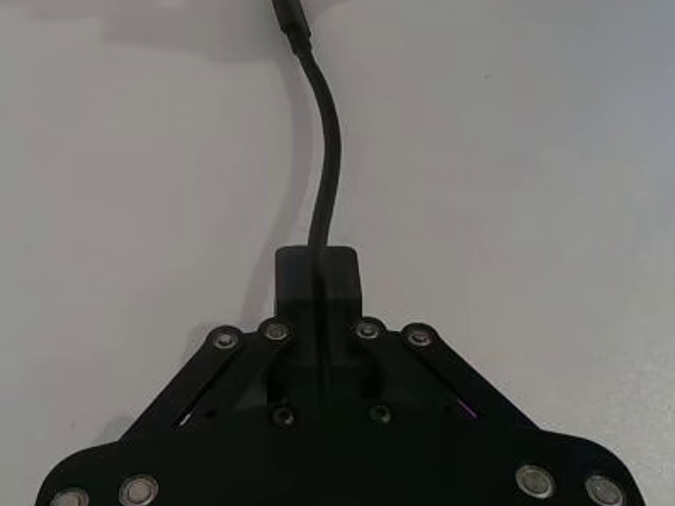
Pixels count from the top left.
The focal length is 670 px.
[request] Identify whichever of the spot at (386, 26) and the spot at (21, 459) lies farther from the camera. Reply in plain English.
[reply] When the spot at (386, 26) and the spot at (21, 459) are compared by camera distance, the farther is the spot at (386, 26).
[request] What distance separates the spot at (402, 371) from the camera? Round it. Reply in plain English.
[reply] In camera coordinates, the spot at (402, 371) has a depth of 15 cm.
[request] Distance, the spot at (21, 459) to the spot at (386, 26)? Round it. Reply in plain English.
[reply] In the real scene, the spot at (21, 459) and the spot at (386, 26) are separated by 19 cm, point to point.
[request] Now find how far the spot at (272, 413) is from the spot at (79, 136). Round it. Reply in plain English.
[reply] The actual distance between the spot at (79, 136) and the spot at (272, 413) is close to 16 cm.
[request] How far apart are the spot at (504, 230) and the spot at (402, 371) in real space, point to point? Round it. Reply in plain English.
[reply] The spot at (504, 230) and the spot at (402, 371) are 8 cm apart.
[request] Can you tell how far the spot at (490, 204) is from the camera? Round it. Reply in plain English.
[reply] The distance from the camera to the spot at (490, 204) is 22 cm.
